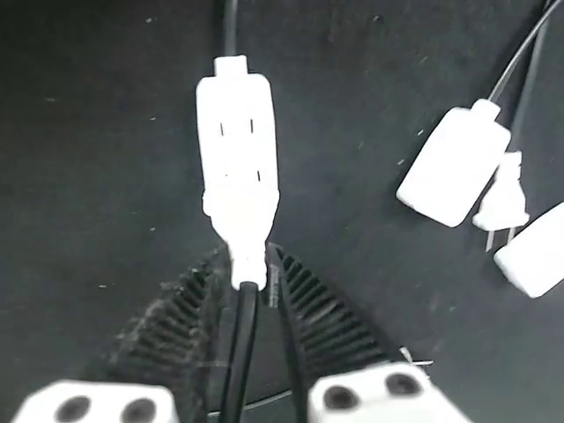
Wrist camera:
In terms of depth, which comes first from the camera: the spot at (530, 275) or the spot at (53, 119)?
spot at (53, 119)
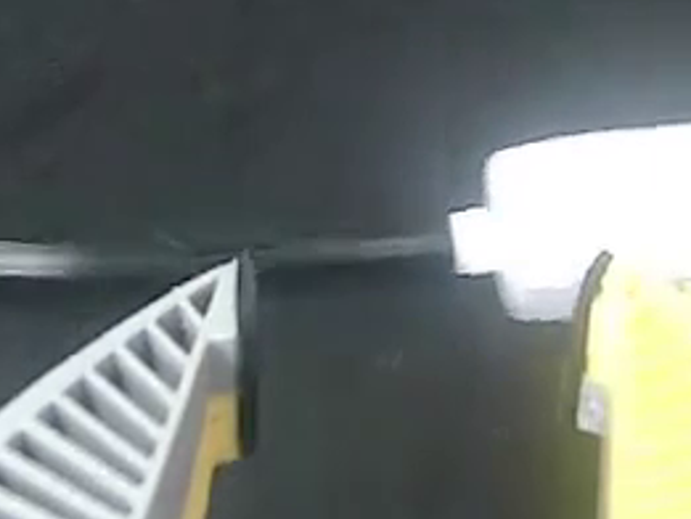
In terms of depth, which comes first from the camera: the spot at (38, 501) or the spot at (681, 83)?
spot at (38, 501)
